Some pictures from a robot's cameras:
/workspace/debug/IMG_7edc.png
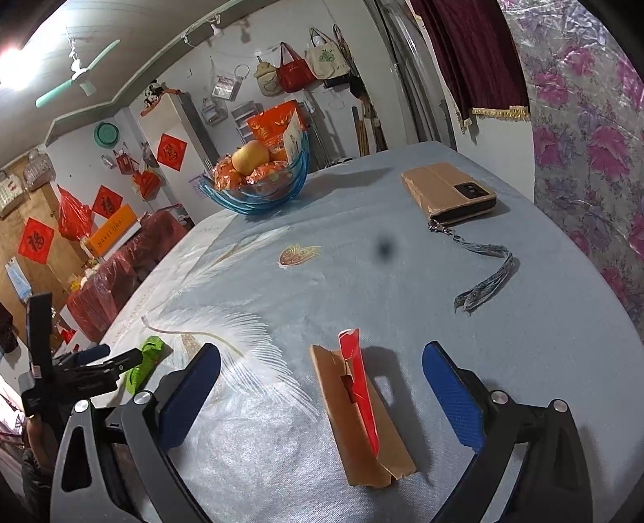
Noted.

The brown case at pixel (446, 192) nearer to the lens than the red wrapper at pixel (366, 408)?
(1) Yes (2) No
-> (2)
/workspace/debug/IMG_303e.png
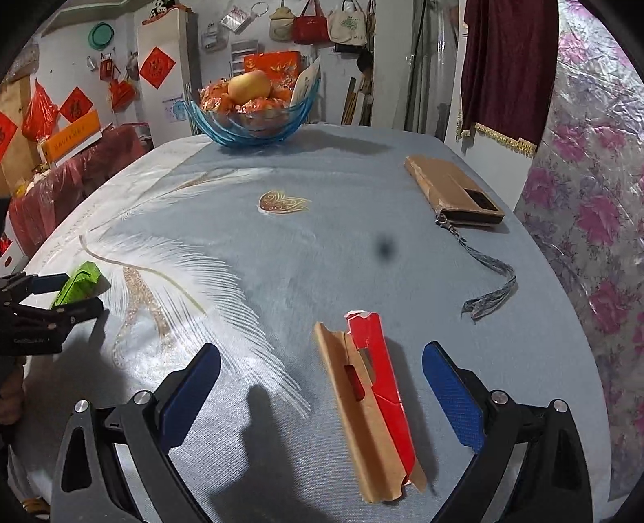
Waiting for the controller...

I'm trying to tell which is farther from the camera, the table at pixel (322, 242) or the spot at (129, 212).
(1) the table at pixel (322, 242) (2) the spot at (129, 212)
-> (2)
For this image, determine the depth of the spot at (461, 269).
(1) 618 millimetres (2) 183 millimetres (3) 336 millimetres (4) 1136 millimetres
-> (2)
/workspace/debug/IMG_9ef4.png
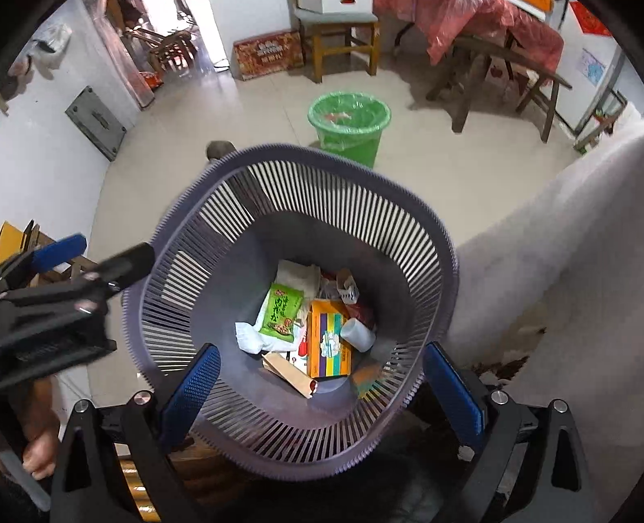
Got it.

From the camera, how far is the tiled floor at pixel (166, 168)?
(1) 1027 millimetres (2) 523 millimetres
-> (1)
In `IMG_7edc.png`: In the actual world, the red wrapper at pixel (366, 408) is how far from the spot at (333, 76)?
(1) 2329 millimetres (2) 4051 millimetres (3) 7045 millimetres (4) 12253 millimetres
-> (1)
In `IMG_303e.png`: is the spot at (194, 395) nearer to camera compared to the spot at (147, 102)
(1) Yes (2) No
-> (1)
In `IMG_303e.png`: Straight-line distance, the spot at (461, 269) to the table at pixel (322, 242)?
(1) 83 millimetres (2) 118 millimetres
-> (2)
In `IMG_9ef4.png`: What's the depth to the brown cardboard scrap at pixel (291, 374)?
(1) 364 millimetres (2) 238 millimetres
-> (1)
